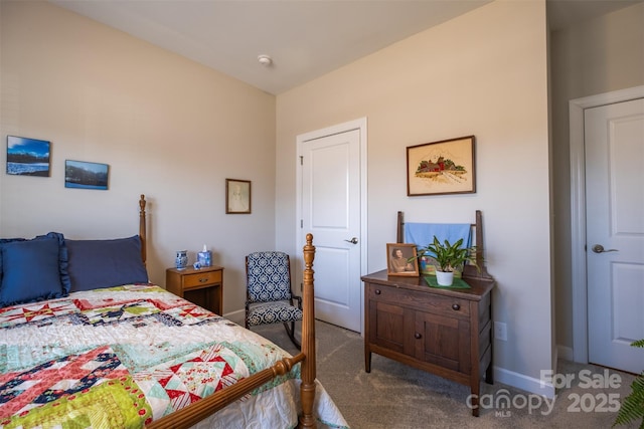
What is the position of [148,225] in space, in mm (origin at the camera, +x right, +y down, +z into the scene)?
(-1677, 107, 2654)

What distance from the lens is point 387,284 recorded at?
2055 millimetres

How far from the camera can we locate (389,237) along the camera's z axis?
2.65m

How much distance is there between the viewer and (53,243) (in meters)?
1.89

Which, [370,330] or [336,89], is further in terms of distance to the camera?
[336,89]

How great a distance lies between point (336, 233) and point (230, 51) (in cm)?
219

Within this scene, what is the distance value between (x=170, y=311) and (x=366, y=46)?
9.20 feet

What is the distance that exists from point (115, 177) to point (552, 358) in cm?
375

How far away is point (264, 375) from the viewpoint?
3.30 feet

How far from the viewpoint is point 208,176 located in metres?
3.11

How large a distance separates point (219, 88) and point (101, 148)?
1.41 metres

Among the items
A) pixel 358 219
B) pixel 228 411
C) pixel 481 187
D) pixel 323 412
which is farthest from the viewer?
pixel 358 219

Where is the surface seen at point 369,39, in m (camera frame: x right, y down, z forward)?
(0.45, -1.65, 2.59)

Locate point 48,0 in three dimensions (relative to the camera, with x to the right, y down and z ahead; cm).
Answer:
(-211, -165, 212)

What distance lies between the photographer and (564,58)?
2340mm

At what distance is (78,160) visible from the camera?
2.25m

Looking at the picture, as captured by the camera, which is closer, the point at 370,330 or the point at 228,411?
the point at 228,411

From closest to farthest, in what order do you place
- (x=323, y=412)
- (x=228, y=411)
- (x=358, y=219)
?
(x=228, y=411) < (x=323, y=412) < (x=358, y=219)

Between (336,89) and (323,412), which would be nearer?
(323,412)

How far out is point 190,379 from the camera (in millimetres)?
894

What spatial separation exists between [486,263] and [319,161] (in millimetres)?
2043

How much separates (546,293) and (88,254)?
3310 mm

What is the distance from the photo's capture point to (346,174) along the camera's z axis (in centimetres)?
306
